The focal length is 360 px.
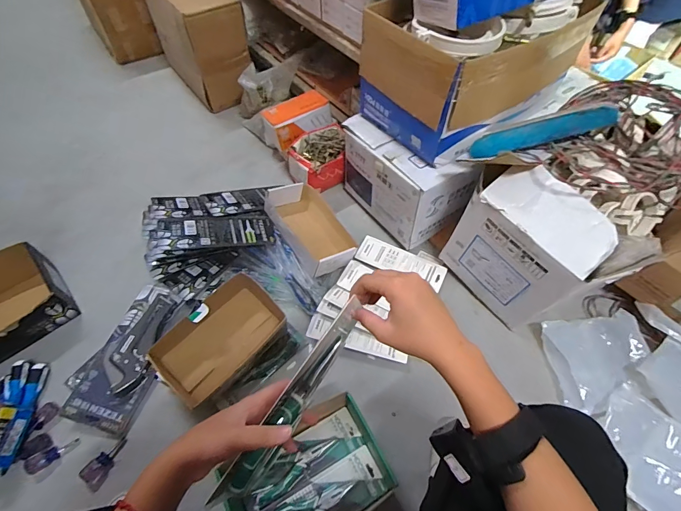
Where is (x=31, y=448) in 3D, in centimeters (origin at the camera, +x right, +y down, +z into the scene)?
(-54.3, 34.0, 63.7)

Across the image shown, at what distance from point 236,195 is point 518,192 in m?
0.685

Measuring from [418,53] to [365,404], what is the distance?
0.694 meters

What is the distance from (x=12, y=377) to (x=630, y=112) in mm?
1281

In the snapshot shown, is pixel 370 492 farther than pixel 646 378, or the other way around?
pixel 646 378

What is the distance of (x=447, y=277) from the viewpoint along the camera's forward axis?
909 millimetres

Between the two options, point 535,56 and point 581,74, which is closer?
point 535,56

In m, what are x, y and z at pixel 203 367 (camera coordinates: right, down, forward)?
(-0.276, 0.226, 0.730)

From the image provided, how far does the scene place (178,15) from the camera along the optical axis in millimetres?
1072

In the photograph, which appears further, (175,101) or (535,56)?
(175,101)

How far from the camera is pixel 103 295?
0.949 meters

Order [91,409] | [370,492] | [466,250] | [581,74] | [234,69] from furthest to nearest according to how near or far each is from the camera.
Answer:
[234,69] > [581,74] > [466,250] > [91,409] > [370,492]

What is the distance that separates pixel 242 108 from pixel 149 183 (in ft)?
1.365

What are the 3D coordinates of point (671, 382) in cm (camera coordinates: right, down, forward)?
(64.9, 24.8, 70.9)

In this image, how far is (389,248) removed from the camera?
3.140ft

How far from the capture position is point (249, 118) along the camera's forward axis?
49.69 inches

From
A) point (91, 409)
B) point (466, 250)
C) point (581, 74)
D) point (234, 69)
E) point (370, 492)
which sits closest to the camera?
point (370, 492)

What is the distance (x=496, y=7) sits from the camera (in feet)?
2.149

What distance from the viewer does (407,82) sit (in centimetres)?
74.0

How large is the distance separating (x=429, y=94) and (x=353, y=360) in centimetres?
56.2

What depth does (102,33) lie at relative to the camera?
54.28 inches

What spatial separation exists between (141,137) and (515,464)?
1.320m

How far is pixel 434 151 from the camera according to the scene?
2.524ft
